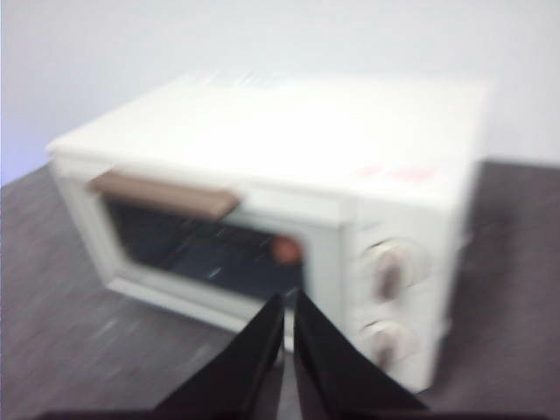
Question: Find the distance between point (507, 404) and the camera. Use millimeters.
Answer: 325 mm.

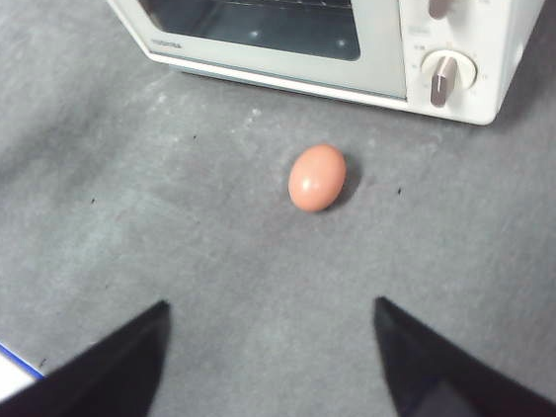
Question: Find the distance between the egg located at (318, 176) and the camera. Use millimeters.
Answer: 345 mm.

